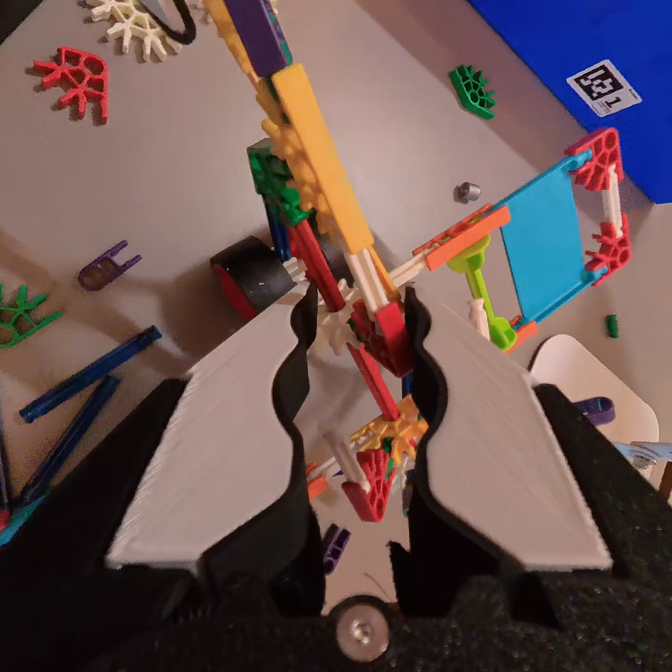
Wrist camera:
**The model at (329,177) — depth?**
about 0.104 m

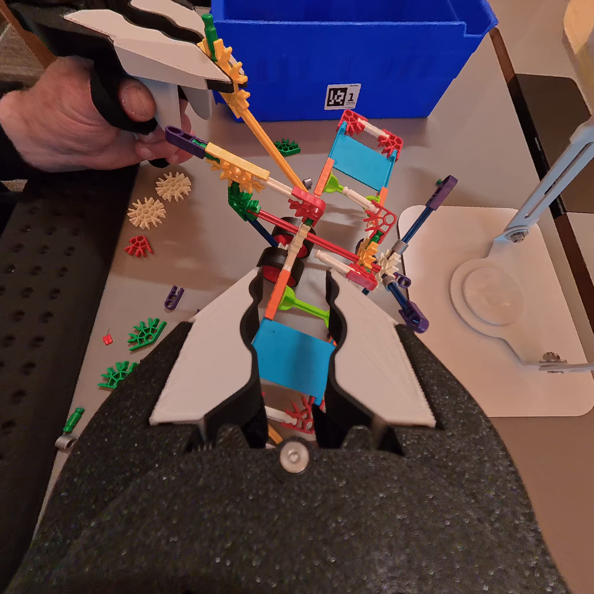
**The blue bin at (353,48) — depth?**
about 0.254 m

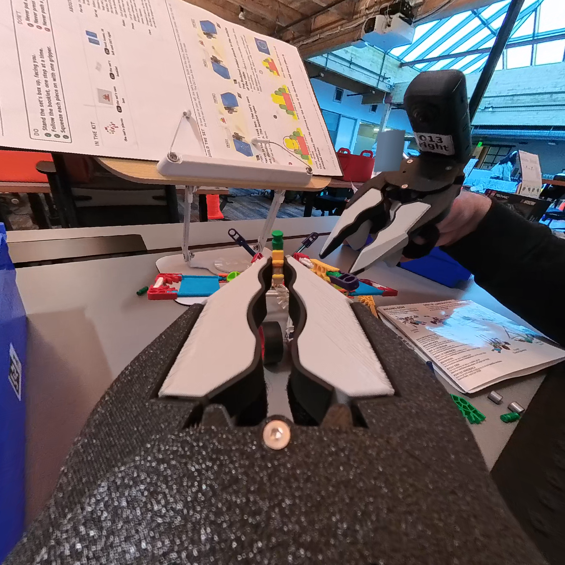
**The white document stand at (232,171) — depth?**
about 0.297 m

